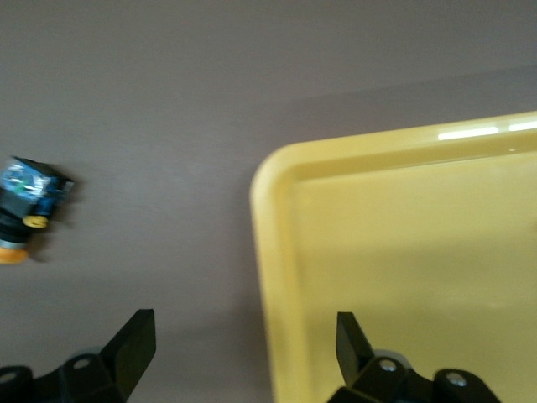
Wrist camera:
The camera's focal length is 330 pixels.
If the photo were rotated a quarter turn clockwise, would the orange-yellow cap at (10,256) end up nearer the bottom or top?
Top
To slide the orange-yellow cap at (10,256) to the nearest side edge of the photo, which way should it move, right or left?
Left
